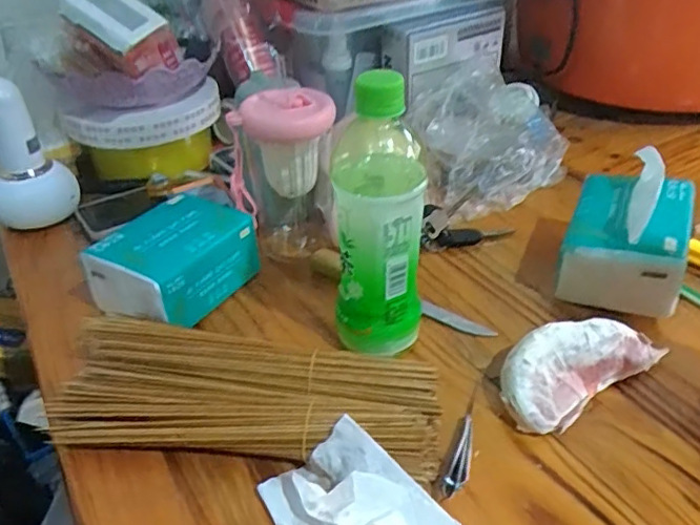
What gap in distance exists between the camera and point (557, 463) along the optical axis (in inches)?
15.50

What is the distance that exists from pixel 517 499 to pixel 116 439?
26.3 cm

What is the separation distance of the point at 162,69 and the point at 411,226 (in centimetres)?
36.8

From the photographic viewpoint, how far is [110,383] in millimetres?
412

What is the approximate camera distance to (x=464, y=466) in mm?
374

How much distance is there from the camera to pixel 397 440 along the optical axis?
37.3cm

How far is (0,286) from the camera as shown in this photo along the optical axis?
88.1 cm

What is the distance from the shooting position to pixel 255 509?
366mm

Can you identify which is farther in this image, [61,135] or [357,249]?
[61,135]

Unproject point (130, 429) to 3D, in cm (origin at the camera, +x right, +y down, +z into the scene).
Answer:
(-14.5, 11.1, 39.6)

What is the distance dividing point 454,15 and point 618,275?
0.380 meters

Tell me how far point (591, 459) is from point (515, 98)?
0.429m

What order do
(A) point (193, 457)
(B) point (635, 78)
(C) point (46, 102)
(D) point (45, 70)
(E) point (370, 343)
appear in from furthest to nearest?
(B) point (635, 78), (C) point (46, 102), (D) point (45, 70), (E) point (370, 343), (A) point (193, 457)

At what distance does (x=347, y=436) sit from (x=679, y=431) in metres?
0.232

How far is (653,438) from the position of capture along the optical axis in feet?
1.333

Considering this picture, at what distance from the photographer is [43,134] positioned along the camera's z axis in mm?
690

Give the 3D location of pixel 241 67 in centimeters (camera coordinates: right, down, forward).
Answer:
(-13.2, -23.6, 72.5)

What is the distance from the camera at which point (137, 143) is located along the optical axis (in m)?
0.667

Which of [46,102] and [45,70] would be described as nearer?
[45,70]

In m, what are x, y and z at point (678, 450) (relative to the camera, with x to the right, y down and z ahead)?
(0.219, 0.126, 0.399)

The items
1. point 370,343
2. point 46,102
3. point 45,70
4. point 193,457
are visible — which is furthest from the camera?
point 46,102

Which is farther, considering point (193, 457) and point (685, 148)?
point (685, 148)

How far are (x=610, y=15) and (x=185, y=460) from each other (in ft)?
2.379
